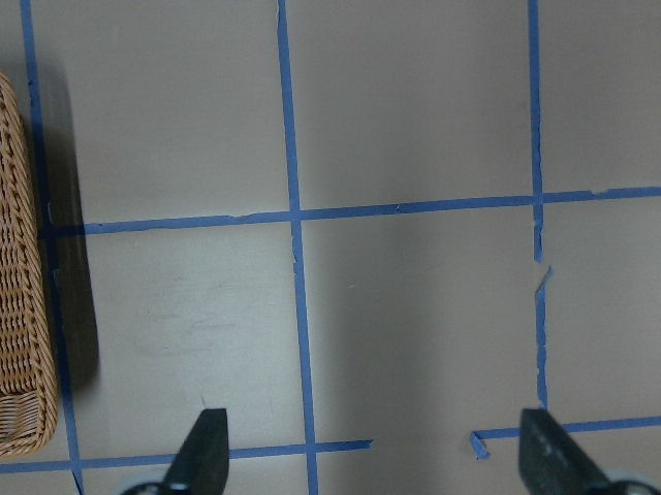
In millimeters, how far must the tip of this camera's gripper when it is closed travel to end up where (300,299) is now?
322

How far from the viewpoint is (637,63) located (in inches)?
18.36

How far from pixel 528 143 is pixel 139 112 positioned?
37.8cm

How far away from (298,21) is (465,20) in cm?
15.9

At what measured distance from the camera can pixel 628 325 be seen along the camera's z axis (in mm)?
488

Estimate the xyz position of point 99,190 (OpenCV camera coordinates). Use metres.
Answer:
(-0.227, -0.058, 0.465)

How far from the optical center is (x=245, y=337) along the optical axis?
48.1cm

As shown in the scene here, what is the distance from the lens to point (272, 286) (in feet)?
1.565

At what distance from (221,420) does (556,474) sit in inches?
3.58

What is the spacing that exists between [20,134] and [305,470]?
16.17 inches

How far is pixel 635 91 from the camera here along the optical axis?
469mm

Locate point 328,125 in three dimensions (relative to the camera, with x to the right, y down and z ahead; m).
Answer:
(-0.004, -0.121, 0.465)

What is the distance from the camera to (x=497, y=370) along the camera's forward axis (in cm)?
48.9

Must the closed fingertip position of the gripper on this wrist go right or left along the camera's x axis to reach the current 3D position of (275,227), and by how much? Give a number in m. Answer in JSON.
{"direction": "left", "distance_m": 0.070}

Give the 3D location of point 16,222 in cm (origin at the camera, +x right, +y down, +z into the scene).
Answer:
(-26.8, -2.3, 40.4)

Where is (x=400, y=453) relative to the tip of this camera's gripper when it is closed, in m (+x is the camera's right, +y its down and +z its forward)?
(0.057, 0.153, 0.334)

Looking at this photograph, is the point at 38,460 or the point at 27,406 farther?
the point at 38,460

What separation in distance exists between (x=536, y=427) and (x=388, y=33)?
41.4 cm

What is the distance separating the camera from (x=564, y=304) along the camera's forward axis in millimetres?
485

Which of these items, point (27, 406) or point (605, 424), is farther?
point (605, 424)

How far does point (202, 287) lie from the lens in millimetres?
476

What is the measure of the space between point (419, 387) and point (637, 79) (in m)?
0.373

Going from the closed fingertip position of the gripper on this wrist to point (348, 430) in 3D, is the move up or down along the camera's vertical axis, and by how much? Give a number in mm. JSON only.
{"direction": "down", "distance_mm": 129}

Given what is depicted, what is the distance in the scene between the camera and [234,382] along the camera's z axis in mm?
484
